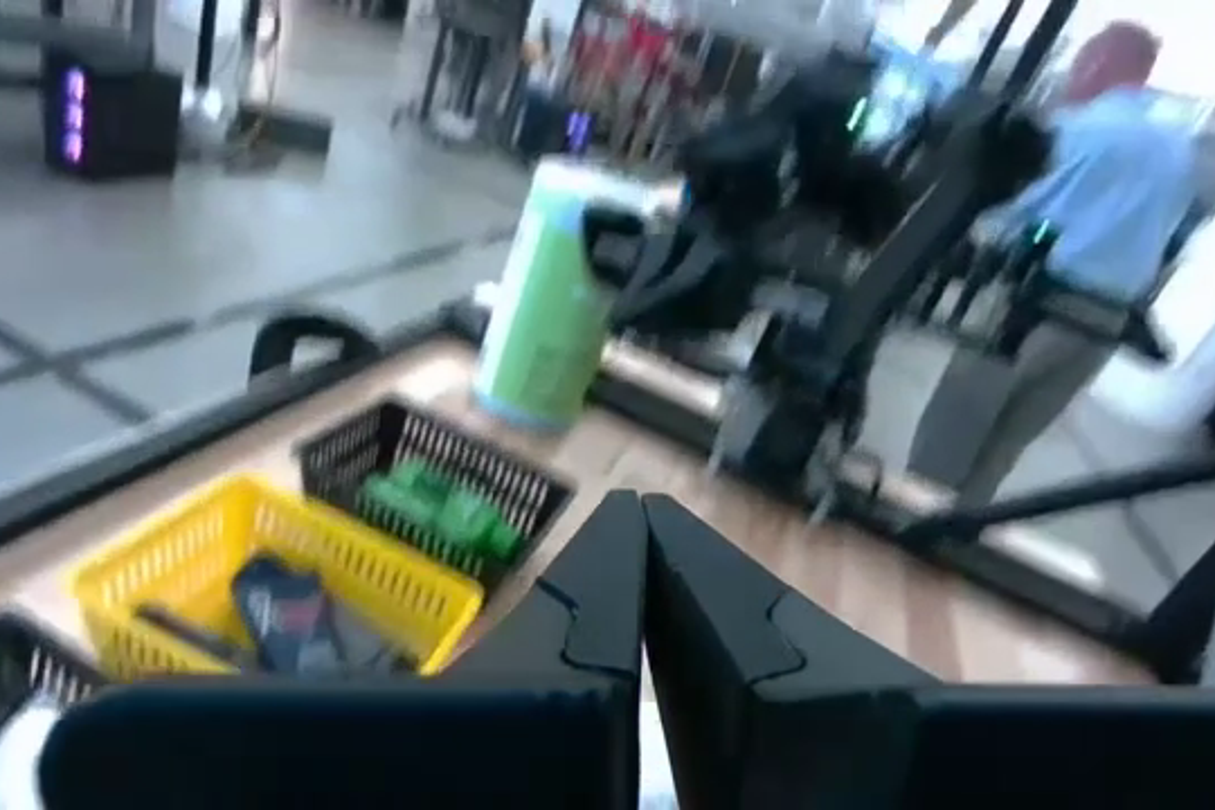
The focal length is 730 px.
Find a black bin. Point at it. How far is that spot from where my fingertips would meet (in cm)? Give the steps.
Where the fingertips would meet: at (637, 538), depth ~ 11.0 cm
Black bin: at (392, 435), depth ~ 52.8 cm
Forward = object depth - fingertip depth = 52.8 - 11.0 = 41.8 cm
Right of the fingertips ~ -13.8 cm
Down from the fingertips ~ -0.1 cm
Total distance = sqrt(forward**2 + right**2 + down**2) = sqrt(41.8**2 + (-13.8)**2 + (-0.1)**2) = 44.0 cm
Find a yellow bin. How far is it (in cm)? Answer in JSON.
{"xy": [172, 563], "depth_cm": 35.9}
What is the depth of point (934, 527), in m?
0.666
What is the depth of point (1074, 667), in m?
0.601
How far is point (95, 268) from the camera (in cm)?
249.6
